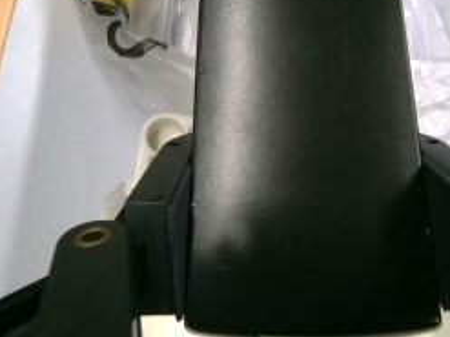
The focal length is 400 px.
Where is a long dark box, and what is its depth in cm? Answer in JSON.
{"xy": [312, 265], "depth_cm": 7.9}
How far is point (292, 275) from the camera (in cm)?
7.8
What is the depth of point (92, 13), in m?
0.185
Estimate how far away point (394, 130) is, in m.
0.086
